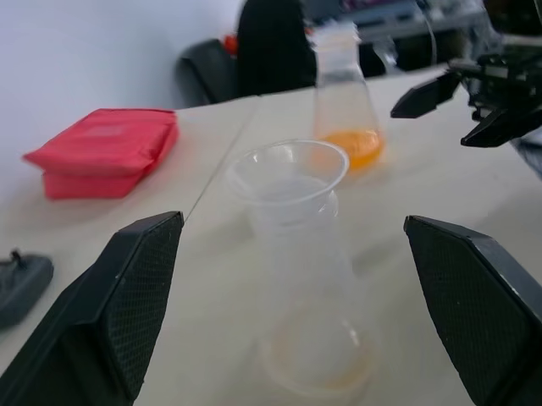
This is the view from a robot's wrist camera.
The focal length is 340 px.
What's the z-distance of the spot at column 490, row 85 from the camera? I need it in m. Approximately 0.257 m.
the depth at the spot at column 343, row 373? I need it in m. Approximately 0.215 m.
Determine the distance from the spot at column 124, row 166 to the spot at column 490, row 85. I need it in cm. Approximately 48.1 cm.
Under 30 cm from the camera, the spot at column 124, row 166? Nope.
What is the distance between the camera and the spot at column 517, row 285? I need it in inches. Approximately 2.4 in.
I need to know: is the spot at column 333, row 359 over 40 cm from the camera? Nope.
